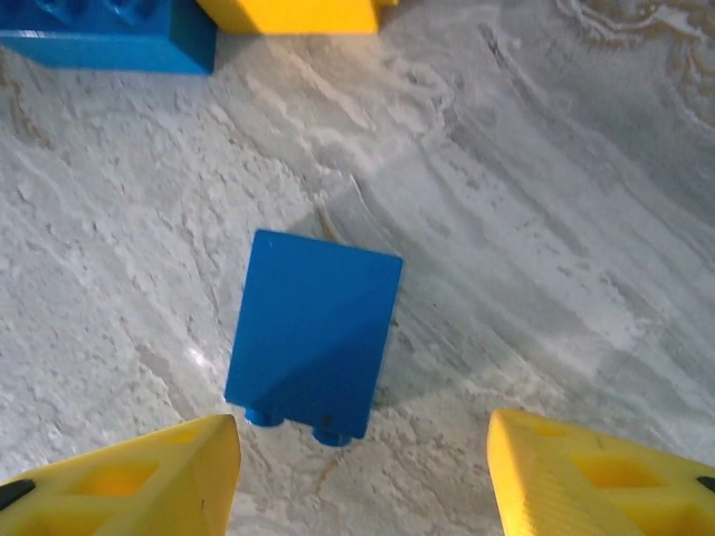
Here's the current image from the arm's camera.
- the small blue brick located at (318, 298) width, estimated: 1.2 in
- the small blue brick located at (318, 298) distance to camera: 3.5 in
